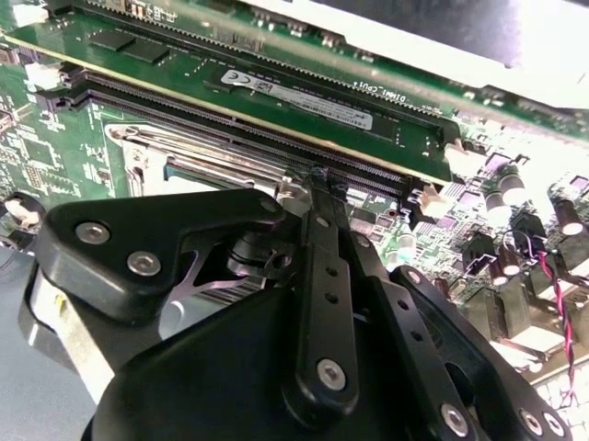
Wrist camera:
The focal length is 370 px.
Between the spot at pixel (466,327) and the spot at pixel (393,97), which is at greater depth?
The spot at pixel (393,97)
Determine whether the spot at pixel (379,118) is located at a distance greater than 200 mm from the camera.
Nope
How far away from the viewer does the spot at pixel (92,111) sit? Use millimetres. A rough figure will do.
156 mm
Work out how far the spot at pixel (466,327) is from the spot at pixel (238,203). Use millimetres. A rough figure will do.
73 mm
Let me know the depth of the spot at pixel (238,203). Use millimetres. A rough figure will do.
105 mm
